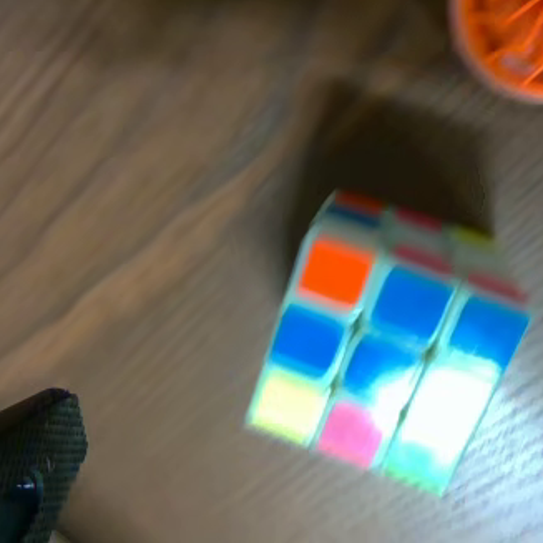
For the TCP to aim directly at the colourful puzzle cube, the required in-plane correction is 0.017 m to the right and 0.003 m up.
Depth-wise, along the approach, the colourful puzzle cube lies in front of the fingers by 0.036 m.
